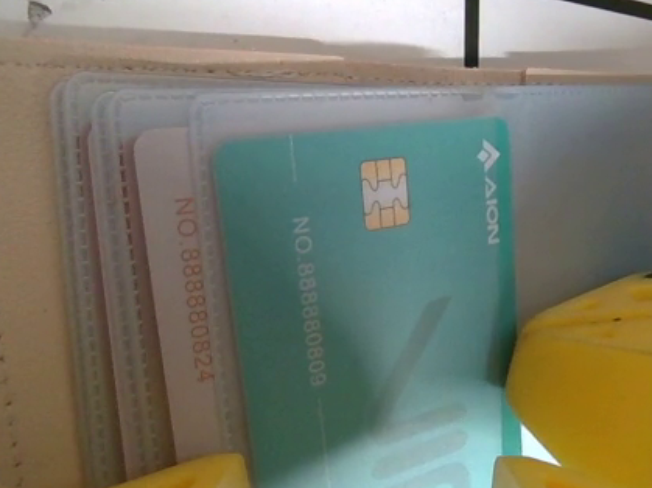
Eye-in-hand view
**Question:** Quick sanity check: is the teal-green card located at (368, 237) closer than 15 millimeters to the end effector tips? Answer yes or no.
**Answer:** No

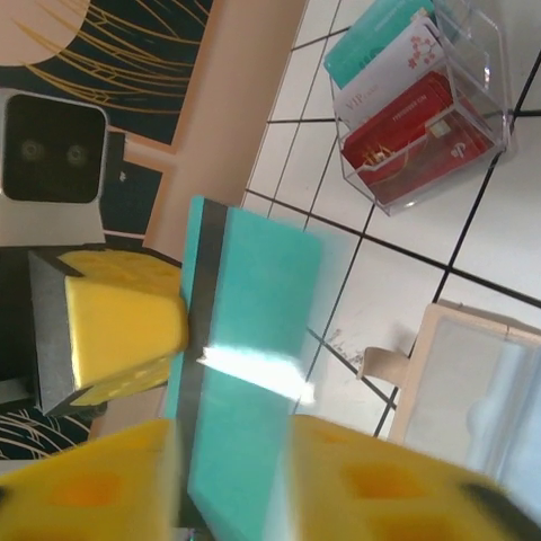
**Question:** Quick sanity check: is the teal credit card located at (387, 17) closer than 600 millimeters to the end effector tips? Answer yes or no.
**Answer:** Yes

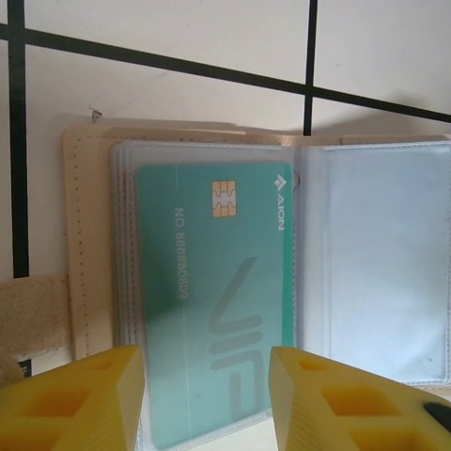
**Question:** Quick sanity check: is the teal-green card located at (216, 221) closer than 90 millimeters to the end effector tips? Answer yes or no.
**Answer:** Yes

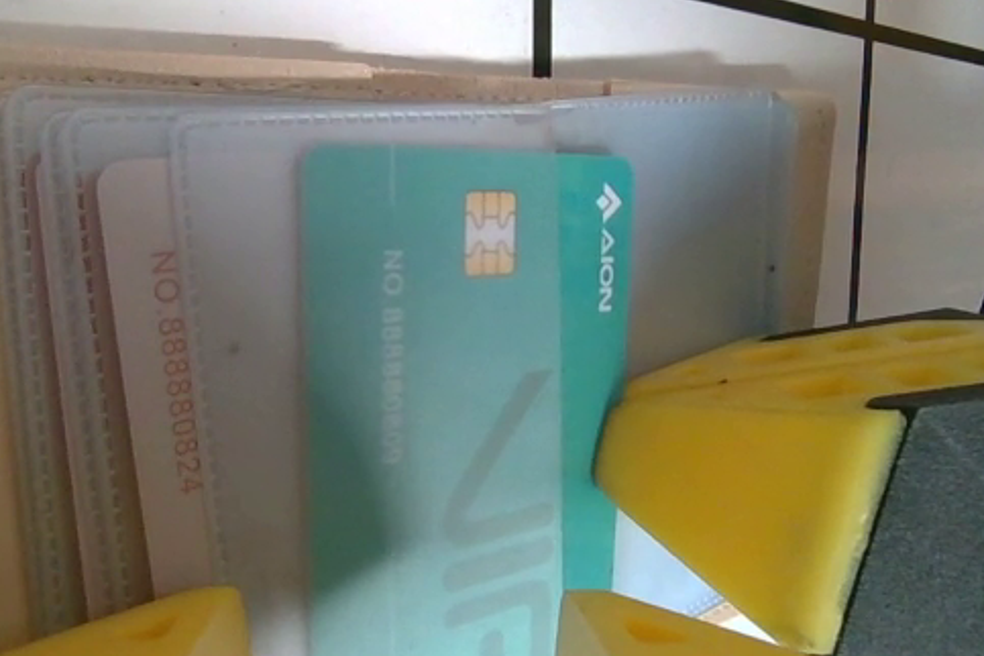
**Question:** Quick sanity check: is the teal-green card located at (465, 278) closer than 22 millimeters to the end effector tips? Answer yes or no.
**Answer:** No

